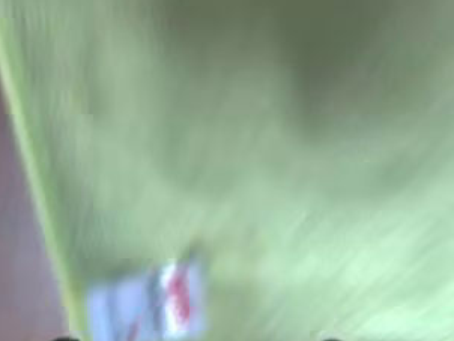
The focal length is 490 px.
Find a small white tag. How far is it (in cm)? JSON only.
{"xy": [145, 310], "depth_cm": 15.6}
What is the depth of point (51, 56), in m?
0.129
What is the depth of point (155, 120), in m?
0.134
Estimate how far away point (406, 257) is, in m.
0.145
